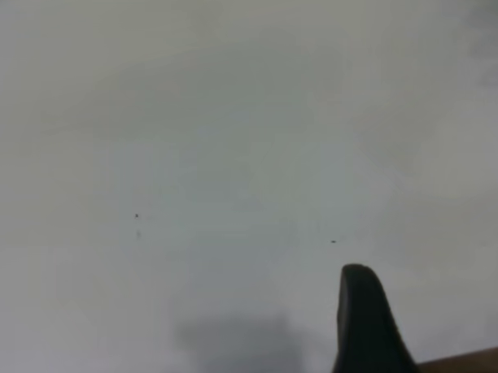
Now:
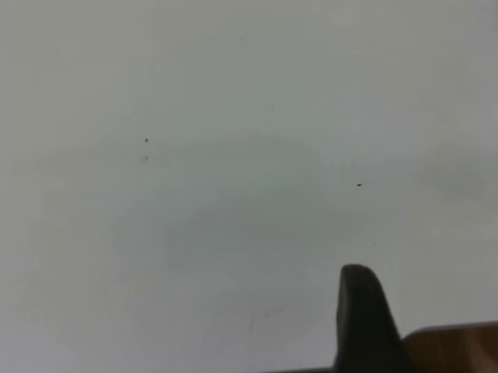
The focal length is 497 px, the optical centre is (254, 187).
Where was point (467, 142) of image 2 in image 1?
[427, 190]
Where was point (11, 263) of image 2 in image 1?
[39, 354]
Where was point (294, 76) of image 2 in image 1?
[265, 136]
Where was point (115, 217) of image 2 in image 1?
[122, 300]
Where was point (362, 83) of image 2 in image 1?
[329, 136]
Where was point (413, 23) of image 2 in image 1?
[375, 63]
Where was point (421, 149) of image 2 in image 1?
[387, 201]
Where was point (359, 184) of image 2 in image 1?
[333, 243]
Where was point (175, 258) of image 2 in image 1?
[180, 333]
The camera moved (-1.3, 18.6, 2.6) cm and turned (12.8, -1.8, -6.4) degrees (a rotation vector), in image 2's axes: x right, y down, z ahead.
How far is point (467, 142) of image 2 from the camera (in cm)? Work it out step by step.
In image 1: (427, 190)
Lens distortion: small
With the camera's turn undone = (427, 190) rotated by (-12.8, 1.8, 6.4) degrees = (443, 325)
Disparity in y = 325 - 142 = 183 px
Pixels from centre = 325 - 187 = 138 px
Depth = (focal length × move down - pixels from centre × move ahead) / disparity = (497 × 18.6 - 138 × 2.6) / 183 = (9244.2 - 358.8) / 183 = 8885.4 / 183 = 48.6 cm
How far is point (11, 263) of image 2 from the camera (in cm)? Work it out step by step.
In image 1: (39, 354)
Lens distortion: small
With the camera's turn undone = (39, 354) rotated by (-12.8, 1.8, 6.4) degrees = (11, 458)
Disparity in y = 458 - 263 = 195 px
Pixels from centre = 458 - 187 = 271 px
Depth = (focal length × move down - pixels from centre × move ahead) / disparity = (497 × 18.6 - 271 × 2.6) / 195 = (9244.2 - 704.6) / 195 = 8539.6 / 195 = 43.8 cm
